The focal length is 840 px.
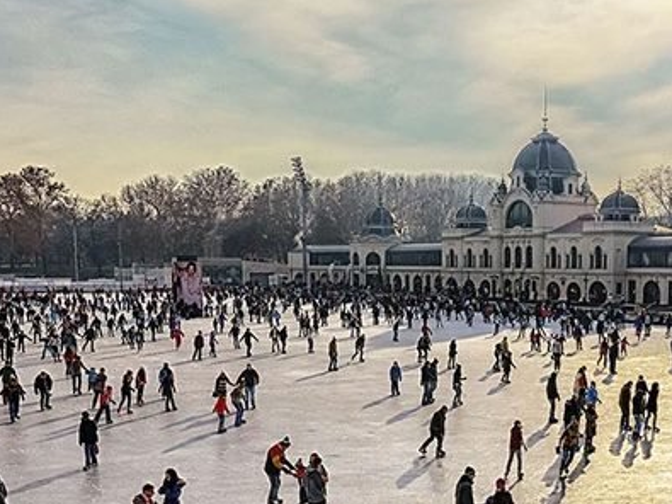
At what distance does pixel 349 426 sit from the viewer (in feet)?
61.8

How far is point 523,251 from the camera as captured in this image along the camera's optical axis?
64.8 metres

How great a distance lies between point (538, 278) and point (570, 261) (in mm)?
3423

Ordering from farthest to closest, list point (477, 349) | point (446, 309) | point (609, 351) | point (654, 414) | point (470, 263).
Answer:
point (470, 263)
point (446, 309)
point (477, 349)
point (609, 351)
point (654, 414)

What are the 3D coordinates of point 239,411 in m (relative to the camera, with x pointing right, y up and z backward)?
(-2.16, -3.59, -19.17)

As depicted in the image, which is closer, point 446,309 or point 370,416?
point 370,416

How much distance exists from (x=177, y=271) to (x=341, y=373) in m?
23.4

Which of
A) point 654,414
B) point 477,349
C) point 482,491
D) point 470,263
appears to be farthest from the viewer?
point 470,263

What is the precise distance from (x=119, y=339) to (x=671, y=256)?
34856 millimetres

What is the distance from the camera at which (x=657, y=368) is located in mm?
27543

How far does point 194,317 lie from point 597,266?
27.7 metres

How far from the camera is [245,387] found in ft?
66.8

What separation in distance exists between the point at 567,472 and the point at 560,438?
194 cm

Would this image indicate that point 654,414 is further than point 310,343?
No

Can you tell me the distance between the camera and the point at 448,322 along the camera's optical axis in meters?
47.1

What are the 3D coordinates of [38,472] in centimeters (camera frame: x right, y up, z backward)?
(-531, -395, -1553)

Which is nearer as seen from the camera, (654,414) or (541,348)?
(654,414)

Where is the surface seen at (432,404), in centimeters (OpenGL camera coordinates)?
(250, -391, -2140)

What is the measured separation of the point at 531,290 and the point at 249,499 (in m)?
52.7

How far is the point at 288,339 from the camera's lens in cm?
3832

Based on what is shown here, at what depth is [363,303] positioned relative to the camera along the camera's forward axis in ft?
199

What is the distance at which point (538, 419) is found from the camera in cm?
1924

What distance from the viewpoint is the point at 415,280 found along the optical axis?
3010 inches
